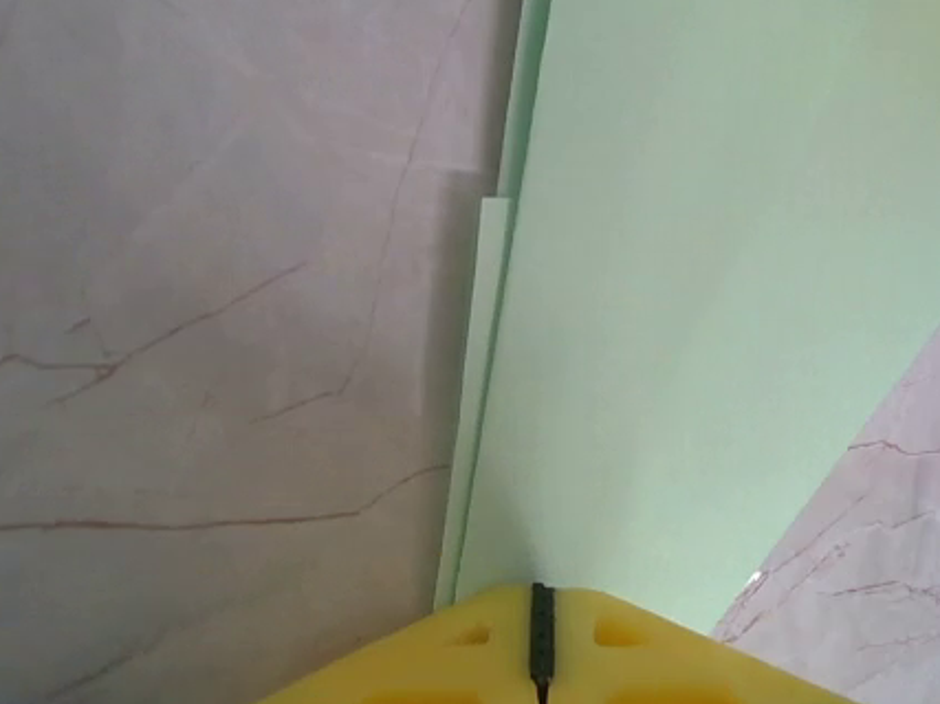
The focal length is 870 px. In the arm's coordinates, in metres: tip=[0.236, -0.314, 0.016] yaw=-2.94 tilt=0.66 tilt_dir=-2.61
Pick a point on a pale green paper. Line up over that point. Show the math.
Pale green paper: pixel (791, 73)
Spot straight below the gripper: (527, 626)
Gap right in the image ≈ 0.038 m
Gap up in the image ≈ 0.059 m
Image right, in the arm's axes = (cos(yaw), sin(yaw)) = (cos(-2.94), sin(-2.94)) = (-0.980, -0.200)
Image up, in the arm's axes = (-sin(yaw), cos(yaw)) = (0.200, -0.980)
Move = gap right × image right + gap up × image up = 0.038 × (-0.980, -0.200) + 0.059 × (0.200, -0.980) = (-0.025, -0.065) m
Target = tip + move = (0.236, -0.314) + (-0.025, -0.065) = (0.211, -0.379) m
Length of the move = √((-0.025)² + (-0.065)²) = 0.070 m
Lined up already (within 0.02 m)? 0.070 ≥ 0.02, so no
